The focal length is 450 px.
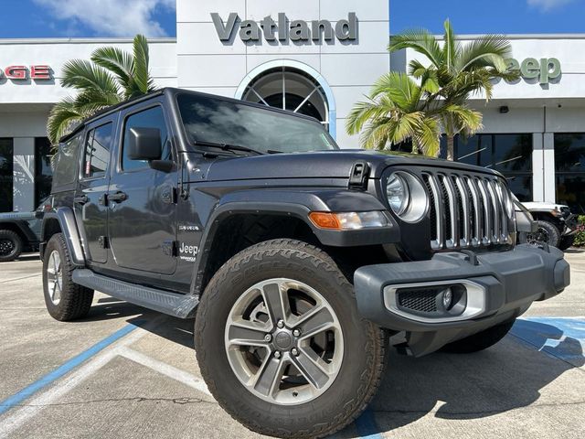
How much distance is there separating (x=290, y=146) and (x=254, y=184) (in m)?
1.21

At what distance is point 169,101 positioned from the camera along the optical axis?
3.21 meters

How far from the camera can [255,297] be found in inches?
92.4

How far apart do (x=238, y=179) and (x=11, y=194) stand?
61.8 ft

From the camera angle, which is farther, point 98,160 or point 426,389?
point 98,160

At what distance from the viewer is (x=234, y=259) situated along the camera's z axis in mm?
2359

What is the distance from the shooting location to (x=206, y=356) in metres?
2.35

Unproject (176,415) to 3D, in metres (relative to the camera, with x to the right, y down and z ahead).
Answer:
(-0.66, 1.11, 2.56)

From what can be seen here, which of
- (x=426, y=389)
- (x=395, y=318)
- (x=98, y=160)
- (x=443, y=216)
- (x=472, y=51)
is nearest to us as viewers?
(x=395, y=318)

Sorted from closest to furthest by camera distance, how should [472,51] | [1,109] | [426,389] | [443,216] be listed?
1. [443,216]
2. [426,389]
3. [472,51]
4. [1,109]

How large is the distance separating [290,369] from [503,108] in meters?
17.0

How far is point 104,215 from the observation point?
3.82 m

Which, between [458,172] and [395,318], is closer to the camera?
[395,318]

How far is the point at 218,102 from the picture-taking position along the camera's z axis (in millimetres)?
3473

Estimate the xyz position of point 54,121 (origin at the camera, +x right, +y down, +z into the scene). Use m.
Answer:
(-6.54, -2.70, 12.40)

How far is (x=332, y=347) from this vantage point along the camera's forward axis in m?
2.33

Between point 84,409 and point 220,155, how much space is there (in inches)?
68.9

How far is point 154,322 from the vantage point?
4785mm

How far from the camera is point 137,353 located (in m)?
3.71

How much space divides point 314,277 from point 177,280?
1266 millimetres

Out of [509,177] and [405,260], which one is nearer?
[405,260]

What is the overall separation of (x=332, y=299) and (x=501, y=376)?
5.92 ft

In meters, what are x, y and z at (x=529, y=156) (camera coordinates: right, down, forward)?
(9.17, -2.42, 17.47)
